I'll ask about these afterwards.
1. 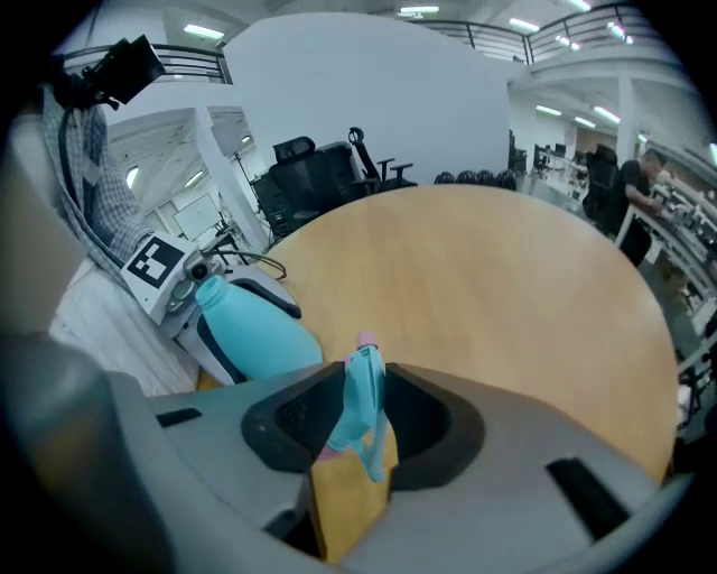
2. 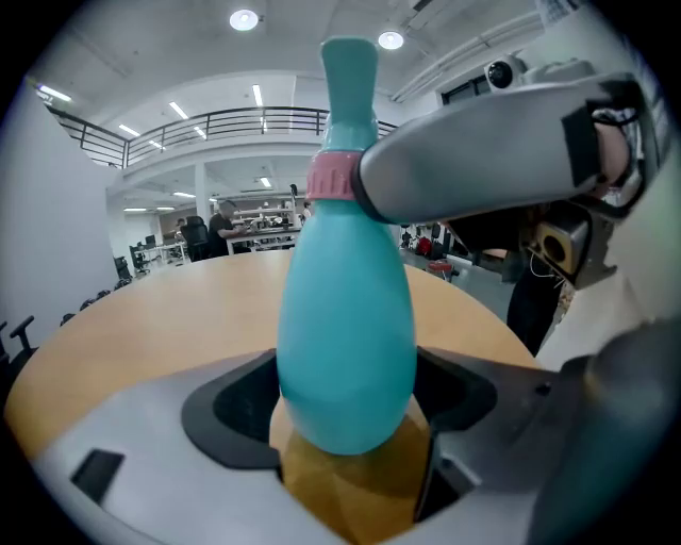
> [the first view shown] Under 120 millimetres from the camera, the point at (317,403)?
Yes.
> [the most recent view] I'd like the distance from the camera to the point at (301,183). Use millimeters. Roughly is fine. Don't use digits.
Four thousand three hundred seventy-five millimetres.
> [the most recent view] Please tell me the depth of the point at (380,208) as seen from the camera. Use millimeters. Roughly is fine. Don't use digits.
Fifty-three millimetres.
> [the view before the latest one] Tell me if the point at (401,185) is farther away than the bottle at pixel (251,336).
Yes.
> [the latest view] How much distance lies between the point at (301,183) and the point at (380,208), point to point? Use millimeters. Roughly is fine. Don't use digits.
Five thousand two hundred twenty millimetres.
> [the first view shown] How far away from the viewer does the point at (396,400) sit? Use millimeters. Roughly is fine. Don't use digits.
Eighty-eight millimetres.
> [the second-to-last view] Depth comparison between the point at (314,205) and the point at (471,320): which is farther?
The point at (314,205).
